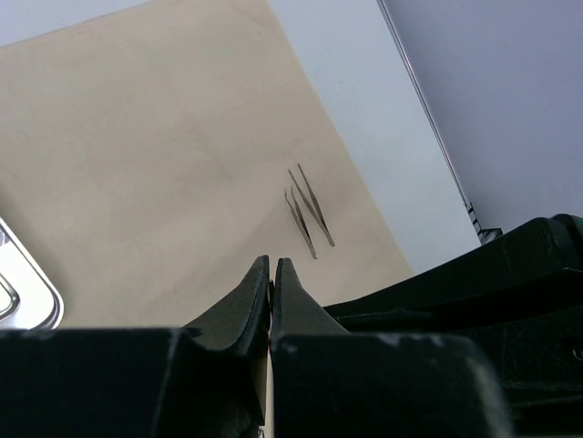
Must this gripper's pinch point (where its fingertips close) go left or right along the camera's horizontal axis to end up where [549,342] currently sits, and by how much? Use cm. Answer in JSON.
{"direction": "right", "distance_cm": 8.6}

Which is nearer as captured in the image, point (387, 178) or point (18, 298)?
point (18, 298)

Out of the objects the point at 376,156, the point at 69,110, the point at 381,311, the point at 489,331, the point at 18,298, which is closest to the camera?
the point at 489,331

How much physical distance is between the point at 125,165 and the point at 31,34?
16.2cm

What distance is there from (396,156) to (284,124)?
246mm

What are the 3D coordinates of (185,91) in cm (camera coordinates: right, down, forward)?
(-13.5, -16.9, 46.1)

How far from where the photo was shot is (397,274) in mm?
643

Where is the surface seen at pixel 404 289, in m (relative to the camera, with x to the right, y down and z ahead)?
(0.050, 0.029, 0.154)

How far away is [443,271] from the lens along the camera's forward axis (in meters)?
0.149

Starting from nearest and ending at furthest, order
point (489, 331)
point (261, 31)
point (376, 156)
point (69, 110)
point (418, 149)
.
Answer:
1. point (489, 331)
2. point (69, 110)
3. point (261, 31)
4. point (376, 156)
5. point (418, 149)

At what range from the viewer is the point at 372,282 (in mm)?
608

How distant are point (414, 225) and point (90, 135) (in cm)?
55.0

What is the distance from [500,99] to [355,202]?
14.16 inches

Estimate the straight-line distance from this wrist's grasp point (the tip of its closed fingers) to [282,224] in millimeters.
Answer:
372

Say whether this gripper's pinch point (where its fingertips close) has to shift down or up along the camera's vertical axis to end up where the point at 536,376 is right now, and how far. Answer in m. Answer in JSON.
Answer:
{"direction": "down", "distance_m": 0.030}

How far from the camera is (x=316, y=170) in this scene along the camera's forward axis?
1.844 feet

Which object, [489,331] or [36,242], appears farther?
[36,242]

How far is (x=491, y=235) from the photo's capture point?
0.831m

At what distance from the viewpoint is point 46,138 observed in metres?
0.375

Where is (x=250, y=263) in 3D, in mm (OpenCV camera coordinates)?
(-53, 55, 490)

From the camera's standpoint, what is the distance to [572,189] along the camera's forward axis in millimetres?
670

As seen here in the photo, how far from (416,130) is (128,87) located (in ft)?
1.724

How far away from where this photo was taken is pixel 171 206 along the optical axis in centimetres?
44.0

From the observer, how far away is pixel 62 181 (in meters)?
0.380

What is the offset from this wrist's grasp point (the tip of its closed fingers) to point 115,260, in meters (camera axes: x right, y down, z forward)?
(-0.192, 0.025, 0.252)

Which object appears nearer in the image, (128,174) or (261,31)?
(128,174)

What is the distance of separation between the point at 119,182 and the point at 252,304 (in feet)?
1.228
